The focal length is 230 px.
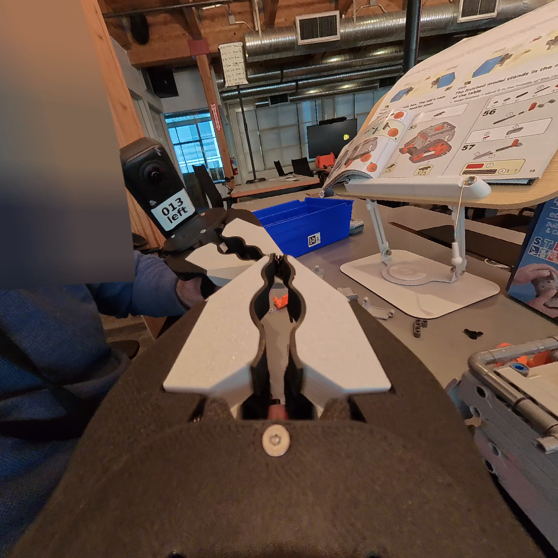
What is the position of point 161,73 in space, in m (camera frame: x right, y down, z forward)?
(-2.375, -4.138, 4.718)

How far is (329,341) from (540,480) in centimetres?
12.7

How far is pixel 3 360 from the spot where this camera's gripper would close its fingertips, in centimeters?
24.7

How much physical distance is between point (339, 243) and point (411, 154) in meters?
0.318

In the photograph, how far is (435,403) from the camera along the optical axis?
2.38 inches

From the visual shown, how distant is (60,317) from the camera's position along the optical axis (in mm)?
247

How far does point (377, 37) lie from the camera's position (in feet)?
13.013

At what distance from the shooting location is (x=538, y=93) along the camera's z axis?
25.6cm

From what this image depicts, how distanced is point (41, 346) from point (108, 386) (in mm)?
80

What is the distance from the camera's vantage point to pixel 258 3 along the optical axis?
371.4cm

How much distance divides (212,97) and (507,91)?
5.369 metres

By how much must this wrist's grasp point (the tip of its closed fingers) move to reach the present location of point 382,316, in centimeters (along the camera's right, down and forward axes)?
(15.2, 7.0, 19.1)

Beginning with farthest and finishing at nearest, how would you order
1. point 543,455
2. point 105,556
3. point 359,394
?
point 543,455
point 359,394
point 105,556

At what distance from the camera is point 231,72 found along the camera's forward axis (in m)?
2.339

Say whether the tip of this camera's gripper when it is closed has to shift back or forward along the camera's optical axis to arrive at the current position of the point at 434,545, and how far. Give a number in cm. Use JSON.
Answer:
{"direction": "back", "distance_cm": 11.5}

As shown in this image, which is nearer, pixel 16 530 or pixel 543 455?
pixel 543 455

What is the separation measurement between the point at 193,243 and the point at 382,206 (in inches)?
35.84

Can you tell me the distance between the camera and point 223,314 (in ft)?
0.287

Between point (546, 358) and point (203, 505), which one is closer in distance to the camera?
point (203, 505)

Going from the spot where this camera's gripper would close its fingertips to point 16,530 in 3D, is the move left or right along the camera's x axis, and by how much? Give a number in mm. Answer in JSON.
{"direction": "left", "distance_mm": 187}

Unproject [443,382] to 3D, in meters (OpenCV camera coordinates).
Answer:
(0.172, 0.108, 0.244)

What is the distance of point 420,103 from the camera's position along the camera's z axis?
1.251 ft

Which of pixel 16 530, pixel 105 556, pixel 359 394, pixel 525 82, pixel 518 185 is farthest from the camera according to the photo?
pixel 525 82

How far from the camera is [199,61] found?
407.4 centimetres

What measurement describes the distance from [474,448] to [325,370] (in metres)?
0.036

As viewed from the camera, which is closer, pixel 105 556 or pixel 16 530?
pixel 105 556

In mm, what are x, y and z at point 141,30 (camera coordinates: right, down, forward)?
(-2166, -3922, 3701)
